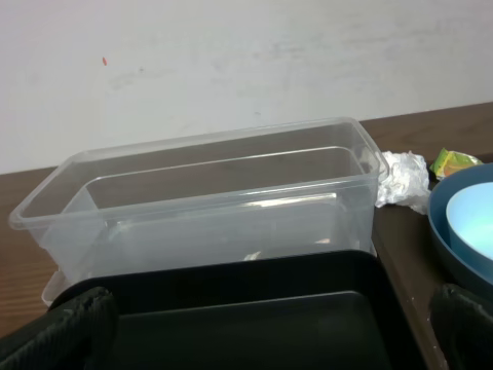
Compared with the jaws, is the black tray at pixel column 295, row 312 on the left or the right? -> Right!
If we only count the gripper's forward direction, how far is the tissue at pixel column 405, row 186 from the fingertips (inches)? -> About 10.7 inches along the axis.
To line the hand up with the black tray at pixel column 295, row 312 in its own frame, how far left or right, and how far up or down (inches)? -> Move 0.8 inches to the right and 5.8 inches down.
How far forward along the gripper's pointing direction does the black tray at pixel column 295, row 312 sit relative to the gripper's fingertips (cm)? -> Close to 13.4 centimeters.
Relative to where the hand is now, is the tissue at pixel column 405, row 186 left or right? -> Right for the tissue at pixel column 405, row 186.
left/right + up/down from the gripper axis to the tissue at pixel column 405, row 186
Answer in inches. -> In the gripper frame, pointing the fingers straight at the tissue at pixel column 405, row 186 calls for a shift of 6.0 inches to the right and 3.8 inches down.
